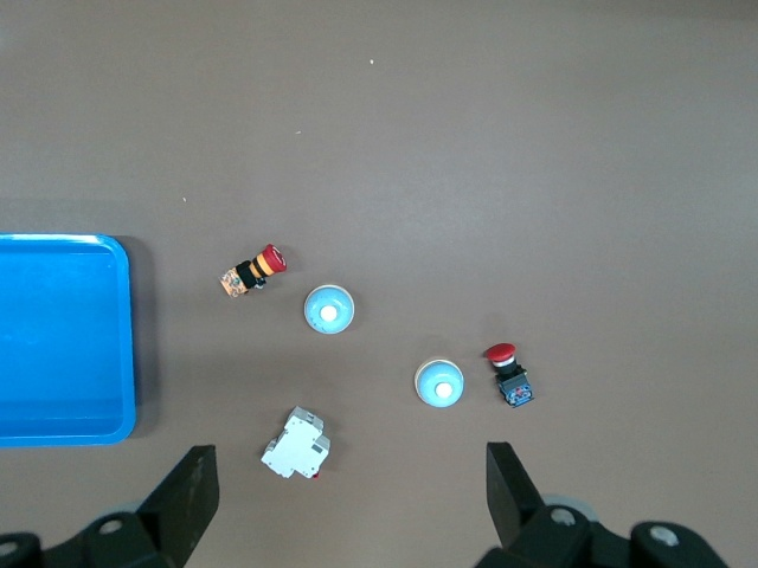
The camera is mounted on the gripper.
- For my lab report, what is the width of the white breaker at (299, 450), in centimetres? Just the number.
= 6.5
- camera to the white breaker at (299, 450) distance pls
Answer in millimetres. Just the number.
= 576
